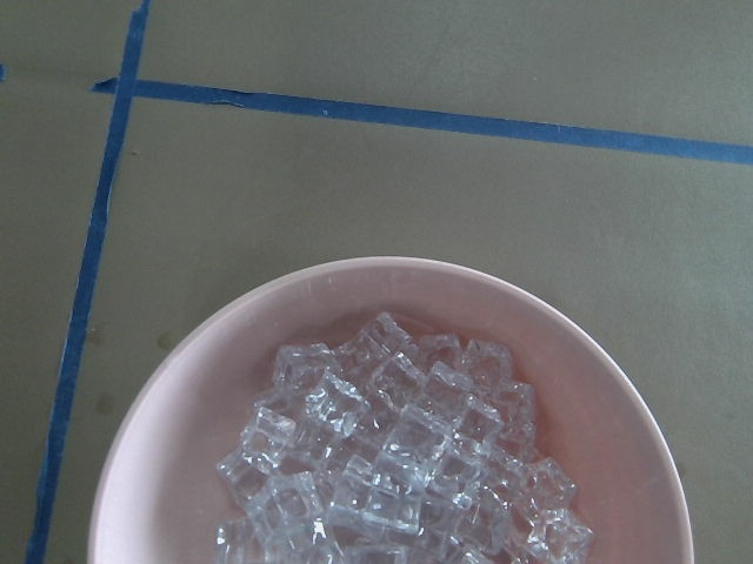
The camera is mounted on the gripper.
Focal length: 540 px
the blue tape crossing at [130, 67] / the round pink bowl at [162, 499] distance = 9 inches
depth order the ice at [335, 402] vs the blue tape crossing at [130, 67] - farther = the blue tape crossing
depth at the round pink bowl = 9 inches
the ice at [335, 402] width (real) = 1 inch
